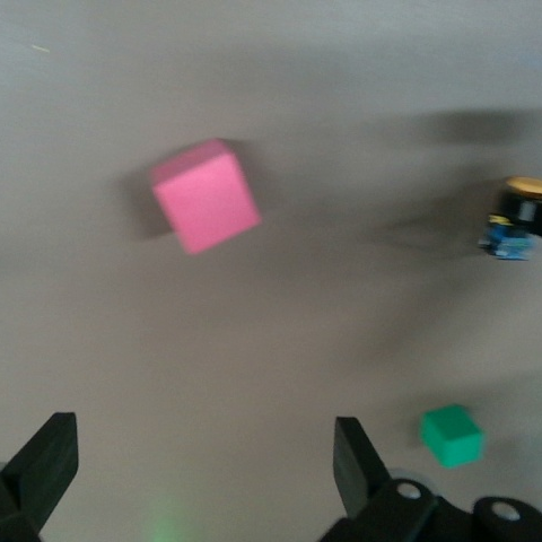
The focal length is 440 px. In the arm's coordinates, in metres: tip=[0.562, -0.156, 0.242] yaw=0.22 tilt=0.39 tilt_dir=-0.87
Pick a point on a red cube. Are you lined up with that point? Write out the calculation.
Red cube: at (206, 195)
Where the gripper would land: (168, 233)
Error right in the image ~ 0.028 m
Error up in the image ~ 0.046 m
Image right, in the arm's axes = (cos(yaw), sin(yaw)) = (cos(0.22), sin(0.22)) = (0.976, 0.218)
Image up, in the arm's axes = (-sin(yaw), cos(yaw)) = (-0.218, 0.976)
Move = error right * image right + error up * image up = 0.028 * (0.976, 0.218) + 0.046 * (-0.218, 0.976) = (0.017, 0.051) m
New position = tip + move = (0.562, -0.156) + (0.017, 0.051) = (0.579, -0.105) m
Distance to move = sqrt(0.017**2 + 0.051**2) = 0.054 m
Lined up (within 0.02 m)? 0.054 >= 0.02, so no
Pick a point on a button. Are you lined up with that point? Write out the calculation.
Button: at (533, 185)
Where the gripper would land: (168, 233)
Error right in the image ~ 0.350 m
Error up in the image ~ 0.023 m
Image right, in the arm's axes = (cos(yaw), sin(yaw)) = (cos(0.22), sin(0.22)) = (0.976, 0.218)
Image up, in the arm's axes = (-sin(yaw), cos(yaw)) = (-0.218, 0.976)
Move = error right * image right + error up * image up = 0.350 * (0.976, 0.218) + 0.023 * (-0.218, 0.976) = (0.337, 0.099) m
New position = tip + move = (0.562, -0.156) + (0.337, 0.099) = (0.899, -0.057) m
Distance to move = sqrt(0.337**2 + 0.099**2) = 0.351 m
Lined up (within 0.02 m)? 0.351 >= 0.02, so no
